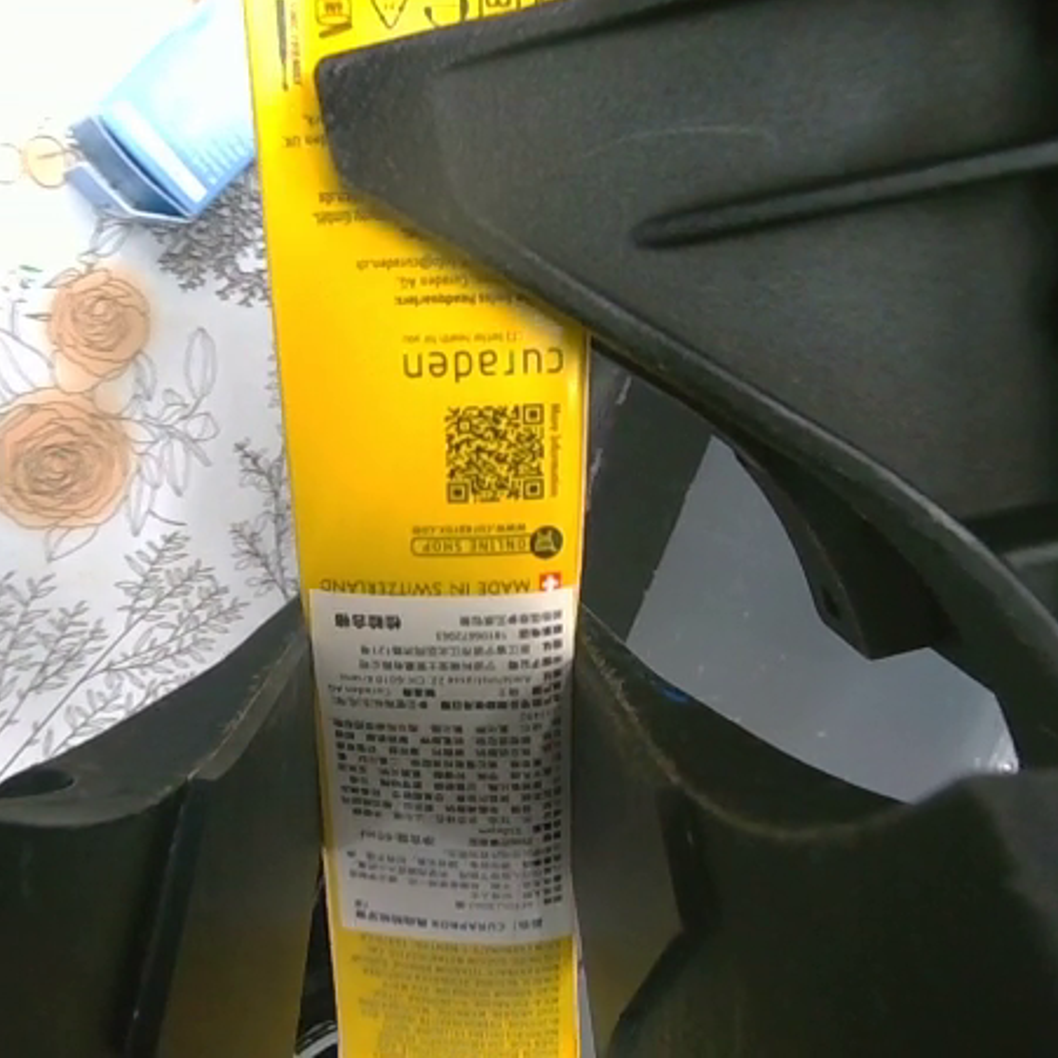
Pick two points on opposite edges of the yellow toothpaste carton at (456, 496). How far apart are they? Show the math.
Physical size ≈ 3.5 cm
Endpoints: (294, 496), (582, 496)
Apparent size = 582 − 294 = 288 px
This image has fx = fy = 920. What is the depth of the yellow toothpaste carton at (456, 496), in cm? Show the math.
Depth = focal length × physical size / apparent size = 920 × 3.5 / 288 = 11.2 cm
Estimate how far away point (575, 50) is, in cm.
9.1
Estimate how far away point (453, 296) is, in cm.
10.5
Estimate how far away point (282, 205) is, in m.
0.104
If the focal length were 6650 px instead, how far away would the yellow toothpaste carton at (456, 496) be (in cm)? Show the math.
Depth = focal length × physical size / apparent size = 6650 × 3.5 / 288 = 80.8 cm
